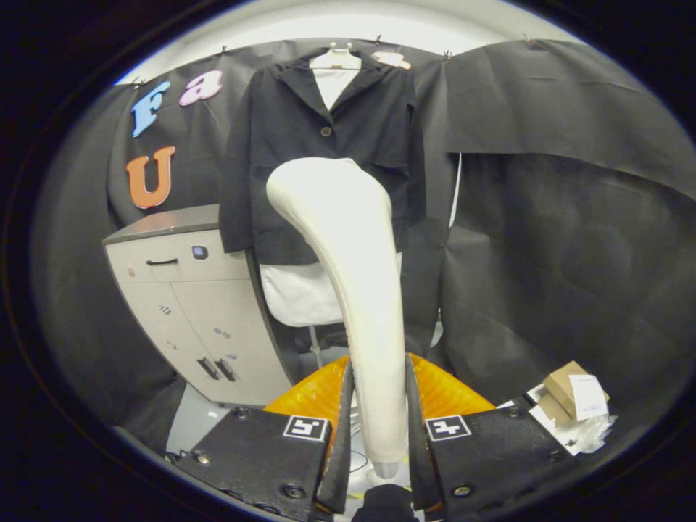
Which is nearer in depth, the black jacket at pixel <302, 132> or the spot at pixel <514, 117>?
The black jacket at pixel <302, 132>
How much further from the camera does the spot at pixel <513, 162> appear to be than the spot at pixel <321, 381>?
19.4 in
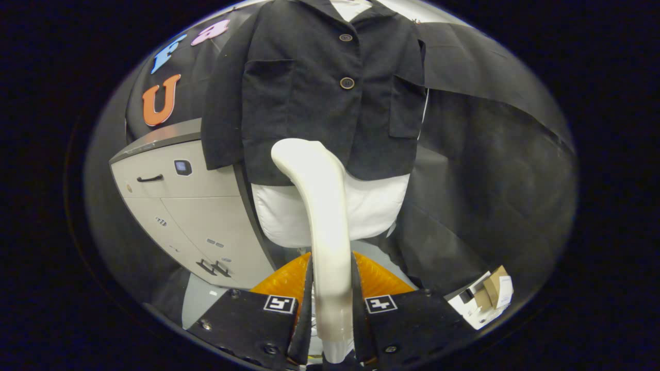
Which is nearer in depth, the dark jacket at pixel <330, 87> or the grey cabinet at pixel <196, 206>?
The dark jacket
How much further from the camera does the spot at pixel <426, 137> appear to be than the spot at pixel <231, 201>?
18.8 in
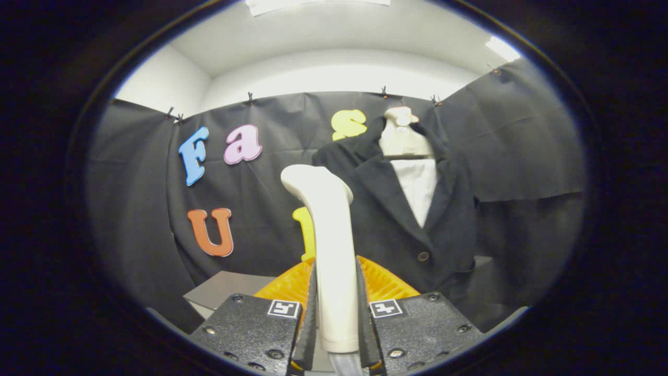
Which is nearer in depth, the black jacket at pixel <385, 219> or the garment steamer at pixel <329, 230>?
The garment steamer
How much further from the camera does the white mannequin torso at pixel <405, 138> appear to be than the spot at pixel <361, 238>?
2.8 in
